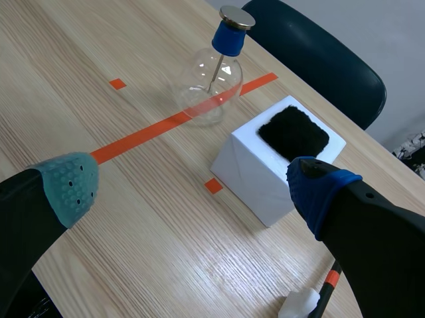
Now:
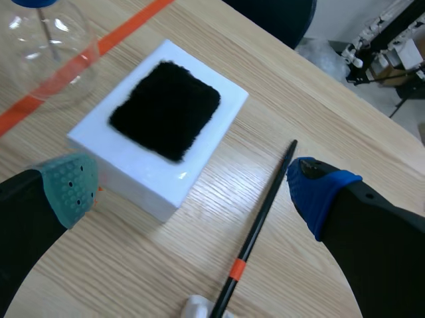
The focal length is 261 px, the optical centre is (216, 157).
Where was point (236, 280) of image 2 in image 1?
[332, 286]
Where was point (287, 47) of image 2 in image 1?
[359, 128]
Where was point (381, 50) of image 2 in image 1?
[422, 164]
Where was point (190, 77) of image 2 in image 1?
[309, 120]
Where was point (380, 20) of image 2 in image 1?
[422, 136]
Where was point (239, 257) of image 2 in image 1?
[333, 269]
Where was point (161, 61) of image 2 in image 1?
[289, 105]
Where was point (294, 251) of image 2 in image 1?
hidden
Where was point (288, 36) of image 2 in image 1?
[358, 122]
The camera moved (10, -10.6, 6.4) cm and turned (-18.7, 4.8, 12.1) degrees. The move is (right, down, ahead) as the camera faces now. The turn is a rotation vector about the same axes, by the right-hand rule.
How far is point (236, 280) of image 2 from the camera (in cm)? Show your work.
In image 1: (332, 286)
Lens distortion: small
Corrected for the turn = (332, 286) rotated by (18.7, -4.8, -12.1) degrees = (312, 169)
Shift in y = 169 − 280 = -111 px
Pixels from centre = 169 − 157 = 12 px
Depth = (focal length × move down − pixels from centre × move ahead) / shift = (261 × (-10.6) − 12 × 6.4) / (-111) = (-2766.6 − 76.8) / (-111) = -2843.4 / (-111) = 25.6 cm
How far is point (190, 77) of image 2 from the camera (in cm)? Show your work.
In image 1: (309, 120)
Lens distortion: small
Corrected for the turn = (309, 120) rotated by (18.7, -4.8, -12.1) degrees = (274, 9)
Shift in x = 274 − 190 = 84 px
Pixels from centre = 274 − 216 = 58 px
Depth = (focal length × move right − pixels from centre × move ahead) / shift = (261 × 10 − 58 × 6.4) / 84 = (2610 − 371.2) / 84 = 2238.8 / 84 = 26.7 cm
